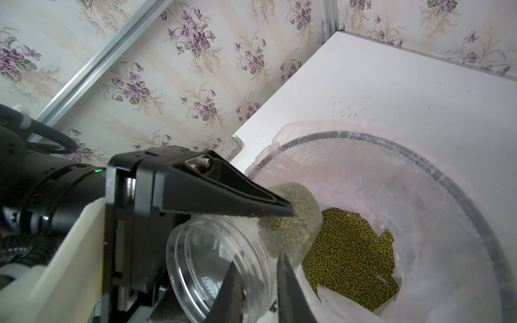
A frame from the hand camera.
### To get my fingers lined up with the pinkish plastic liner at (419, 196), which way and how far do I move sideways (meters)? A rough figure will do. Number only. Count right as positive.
0.14

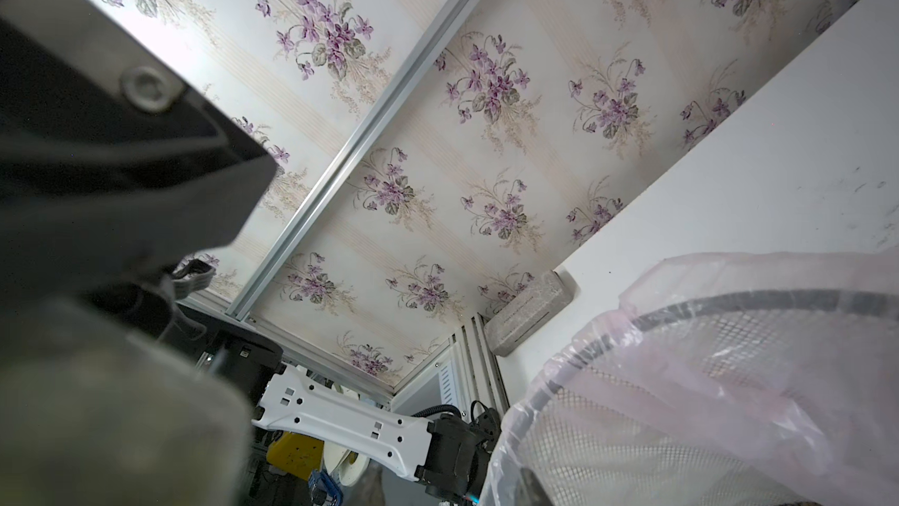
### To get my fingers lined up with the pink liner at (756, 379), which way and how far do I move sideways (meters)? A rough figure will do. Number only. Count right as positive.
0.15

